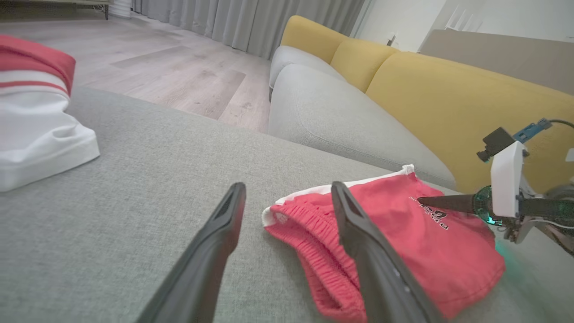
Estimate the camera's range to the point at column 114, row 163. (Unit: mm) 193 mm
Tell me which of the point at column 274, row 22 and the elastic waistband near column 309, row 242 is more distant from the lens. The point at column 274, row 22
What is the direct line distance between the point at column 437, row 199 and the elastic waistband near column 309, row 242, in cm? 22.3 cm
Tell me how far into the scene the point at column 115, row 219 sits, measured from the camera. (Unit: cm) 15.2 cm
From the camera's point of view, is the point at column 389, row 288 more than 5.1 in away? No
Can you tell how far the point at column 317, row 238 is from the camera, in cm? 15.4 cm
